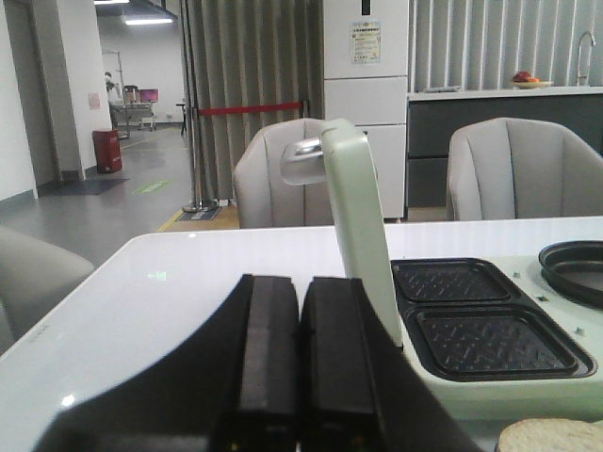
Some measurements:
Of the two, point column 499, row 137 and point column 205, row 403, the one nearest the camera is point column 205, row 403.
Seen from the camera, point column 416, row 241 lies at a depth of 83.2 centimetres.
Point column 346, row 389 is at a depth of 7.5 centimetres.
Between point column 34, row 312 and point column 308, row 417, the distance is 74.8 centimetres.
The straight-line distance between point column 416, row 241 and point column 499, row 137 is 72.9 centimetres.
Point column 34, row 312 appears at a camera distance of 69.2 centimetres.
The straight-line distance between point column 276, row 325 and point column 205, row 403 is 2.8 centimetres.
